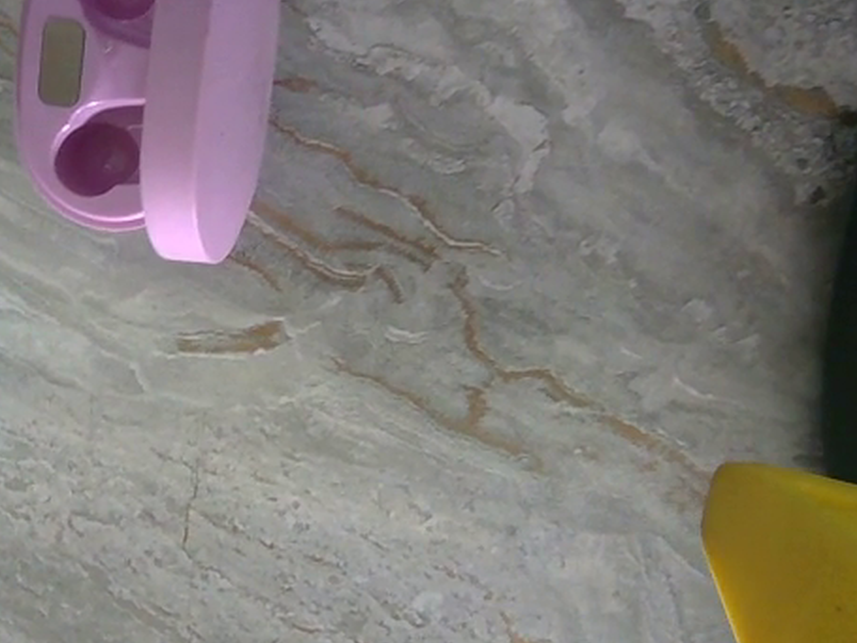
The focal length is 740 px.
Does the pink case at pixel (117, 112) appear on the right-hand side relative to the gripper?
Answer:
nope
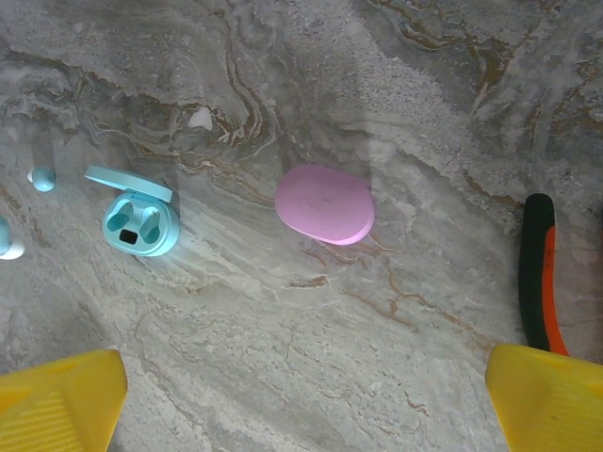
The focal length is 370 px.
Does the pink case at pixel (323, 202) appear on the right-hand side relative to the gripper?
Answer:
yep
